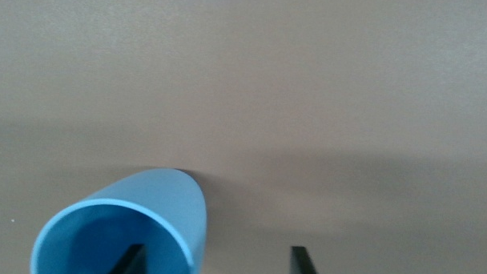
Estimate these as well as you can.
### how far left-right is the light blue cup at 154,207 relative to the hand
1.2 in left or so.

